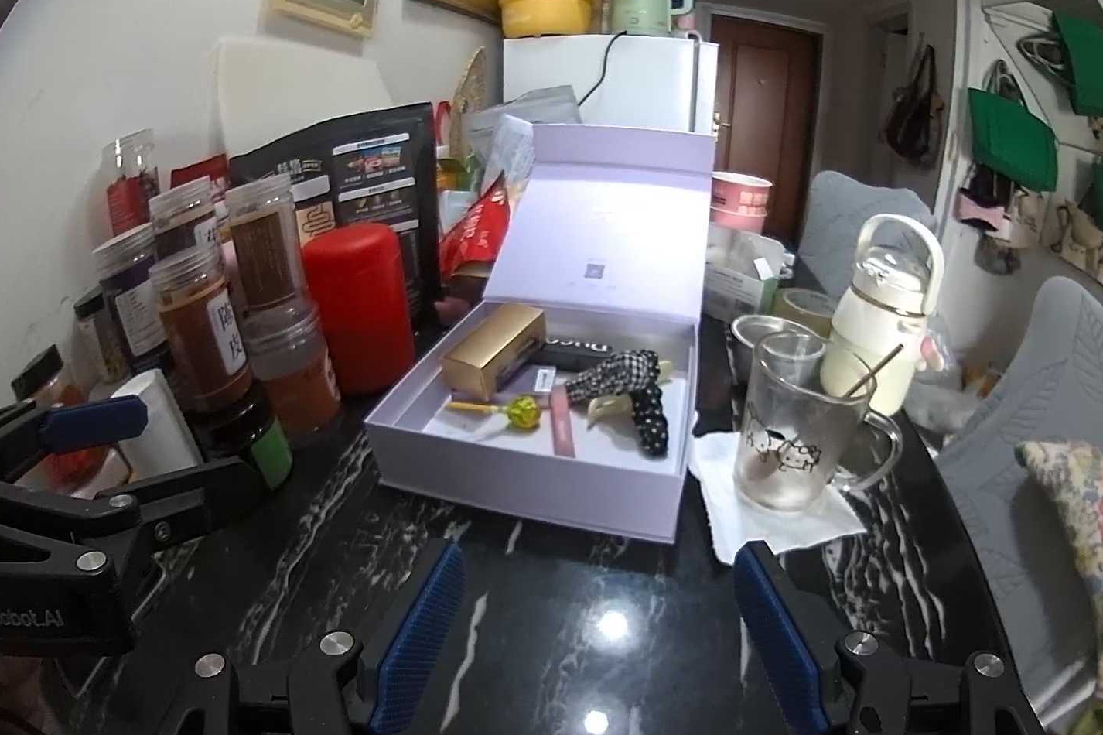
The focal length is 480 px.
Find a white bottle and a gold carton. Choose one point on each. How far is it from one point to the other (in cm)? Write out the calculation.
White bottle: pixel (881, 340), depth ≈ 36.8 cm
Gold carton: pixel (494, 357), depth ≈ 38.7 cm
Difference in the image plane ≈ 33.9 cm
Depth difference = 38.7 − 36.8 = 1.9 cm
Distance = √(difference in the image plane² + depth difference²) = √(33.9² + 1.9²) = 34.0 cm
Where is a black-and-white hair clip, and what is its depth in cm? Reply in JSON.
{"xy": [633, 394], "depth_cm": 39.0}
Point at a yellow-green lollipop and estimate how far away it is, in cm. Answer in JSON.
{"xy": [523, 413], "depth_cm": 38.3}
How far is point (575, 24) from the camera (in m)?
0.835
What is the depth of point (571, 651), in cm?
24.1
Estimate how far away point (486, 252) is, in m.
0.505
